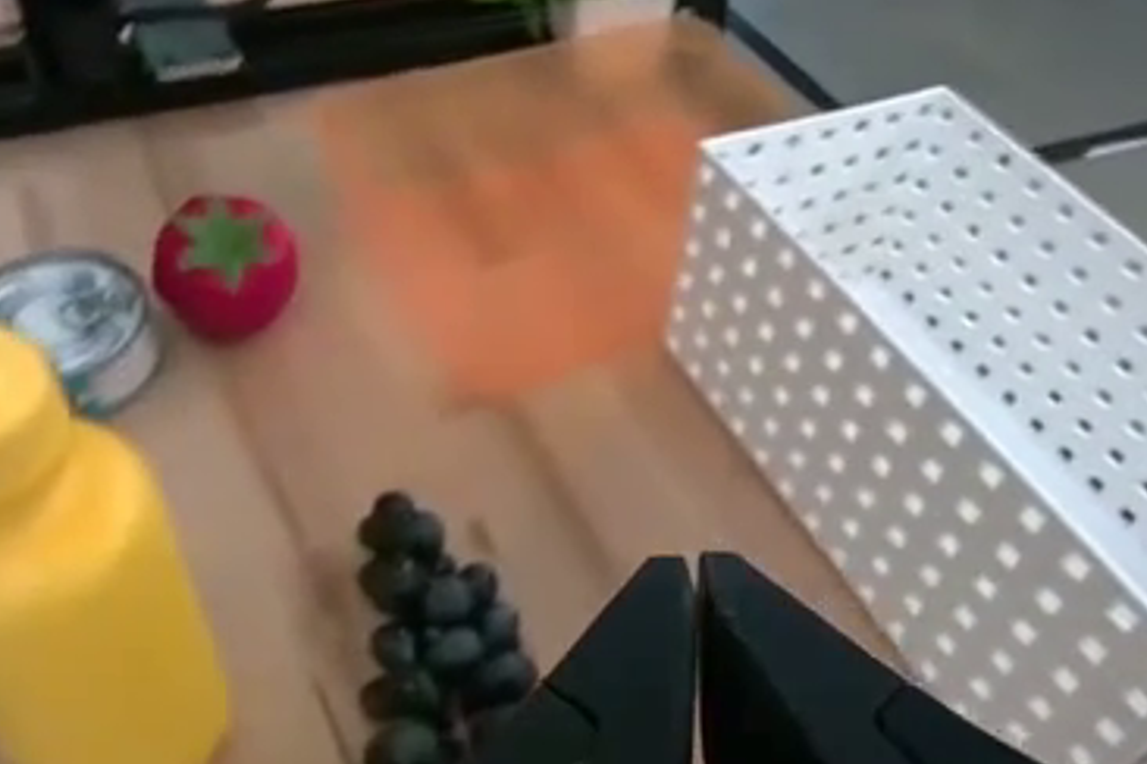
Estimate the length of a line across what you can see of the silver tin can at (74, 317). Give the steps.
Actual size: about 8.3 cm
Edges: (7, 265), (149, 375)
Apparent size = sqrt((149 - 7)^2 + (375 - 265)^2) = 180 px
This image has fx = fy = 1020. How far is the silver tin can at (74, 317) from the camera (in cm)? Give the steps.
Depth = focal length * actual size / apparent size = 1020 * 8.3 / 180 = 47.0 cm
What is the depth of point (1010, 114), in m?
2.42
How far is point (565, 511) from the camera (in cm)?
45.1
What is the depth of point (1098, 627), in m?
0.31
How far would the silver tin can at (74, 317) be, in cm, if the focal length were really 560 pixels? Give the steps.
Depth = focal length * actual size / apparent size = 560 * 8.3 / 180 = 25.8 cm
